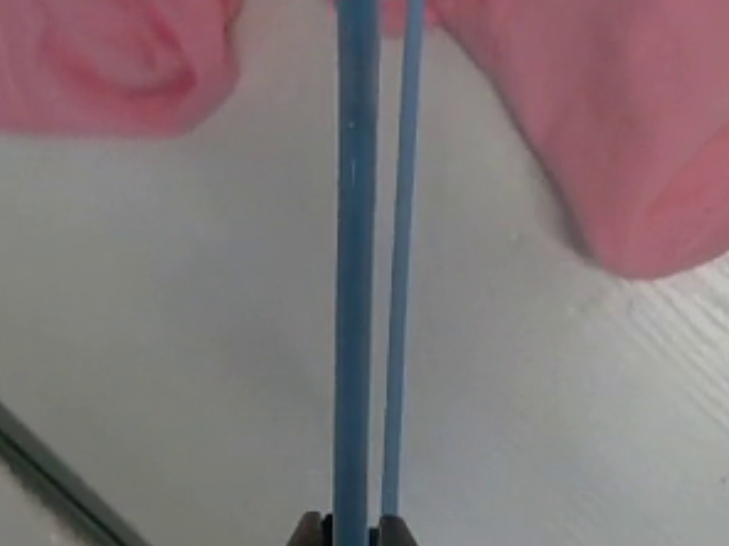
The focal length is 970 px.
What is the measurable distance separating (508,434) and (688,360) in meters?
0.062

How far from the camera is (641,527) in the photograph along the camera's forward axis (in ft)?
1.020

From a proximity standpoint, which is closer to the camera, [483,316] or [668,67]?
[668,67]

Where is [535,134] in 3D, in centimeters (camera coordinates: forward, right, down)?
(29.2, 5.0, -4.0)

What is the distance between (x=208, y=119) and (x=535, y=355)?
0.135 meters

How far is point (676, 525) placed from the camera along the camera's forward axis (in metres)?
0.309

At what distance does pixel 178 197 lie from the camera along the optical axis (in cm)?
33.6

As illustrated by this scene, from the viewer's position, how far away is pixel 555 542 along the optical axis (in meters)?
0.316

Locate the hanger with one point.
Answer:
(353, 279)

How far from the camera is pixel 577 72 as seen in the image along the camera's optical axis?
0.281m

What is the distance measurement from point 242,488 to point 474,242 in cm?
11.8

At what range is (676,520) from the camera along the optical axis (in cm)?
30.9

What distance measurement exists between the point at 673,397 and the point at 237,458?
0.149 meters

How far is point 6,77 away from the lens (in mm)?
335

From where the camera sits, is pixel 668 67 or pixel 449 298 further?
pixel 449 298

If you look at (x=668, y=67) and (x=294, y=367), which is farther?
(x=294, y=367)

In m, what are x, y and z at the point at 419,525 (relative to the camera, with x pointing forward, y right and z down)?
(0.325, 0.019, 0.086)

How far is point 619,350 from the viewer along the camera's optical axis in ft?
1.018
